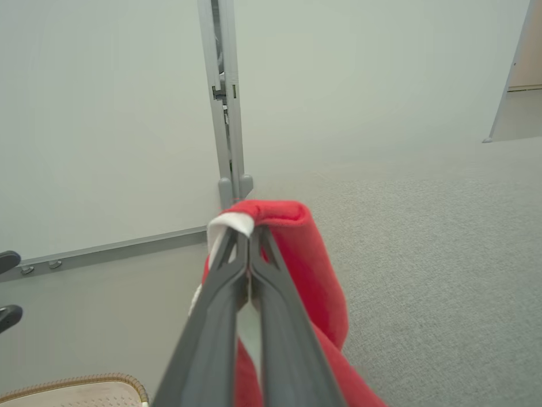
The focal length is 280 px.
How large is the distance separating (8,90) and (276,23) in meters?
0.655

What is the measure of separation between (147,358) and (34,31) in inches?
29.83

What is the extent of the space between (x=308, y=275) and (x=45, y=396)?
528 millimetres

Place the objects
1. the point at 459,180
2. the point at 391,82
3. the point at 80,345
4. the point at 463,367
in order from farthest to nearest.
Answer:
the point at 391,82 → the point at 80,345 → the point at 459,180 → the point at 463,367

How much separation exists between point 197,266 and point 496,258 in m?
0.698

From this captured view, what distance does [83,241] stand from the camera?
78.5cm

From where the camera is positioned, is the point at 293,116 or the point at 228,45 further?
the point at 293,116

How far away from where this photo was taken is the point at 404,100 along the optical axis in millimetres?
909

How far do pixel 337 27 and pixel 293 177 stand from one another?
1.528ft

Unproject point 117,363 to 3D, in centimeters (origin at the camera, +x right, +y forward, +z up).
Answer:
(-33.1, 57.3, -34.9)

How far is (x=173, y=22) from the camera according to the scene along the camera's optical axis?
2.065 ft

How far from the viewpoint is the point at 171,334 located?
633 mm

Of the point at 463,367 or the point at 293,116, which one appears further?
the point at 293,116

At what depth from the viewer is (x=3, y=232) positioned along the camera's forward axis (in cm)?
69.8

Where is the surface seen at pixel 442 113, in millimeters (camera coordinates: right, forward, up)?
(553, 974, 293)

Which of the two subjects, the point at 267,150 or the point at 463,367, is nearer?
the point at 463,367

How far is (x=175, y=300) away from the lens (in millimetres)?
726

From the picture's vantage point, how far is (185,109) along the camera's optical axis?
72.1cm

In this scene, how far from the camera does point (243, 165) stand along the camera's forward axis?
0.840m

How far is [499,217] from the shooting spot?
386 mm

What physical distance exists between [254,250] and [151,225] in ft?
2.720

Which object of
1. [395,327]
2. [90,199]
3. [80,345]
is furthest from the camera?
[90,199]

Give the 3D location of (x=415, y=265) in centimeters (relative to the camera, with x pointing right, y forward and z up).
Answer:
(15.6, 32.4, -6.8)
